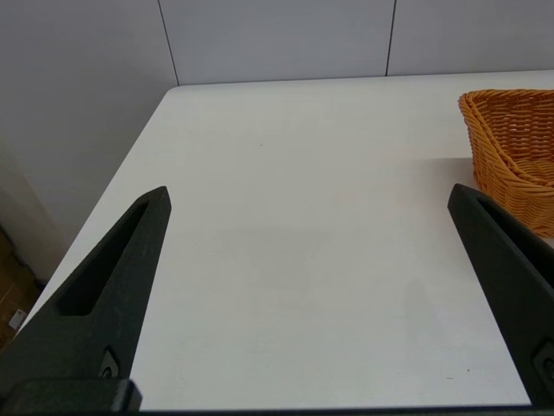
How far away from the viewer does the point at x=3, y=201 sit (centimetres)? 88.2 centimetres.
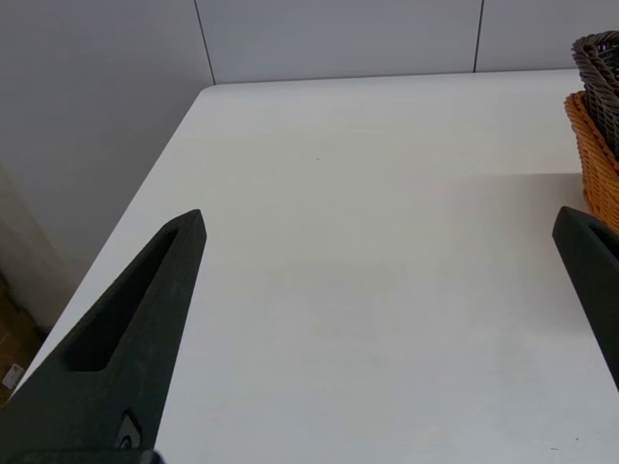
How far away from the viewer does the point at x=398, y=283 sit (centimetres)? 37.3 centimetres.
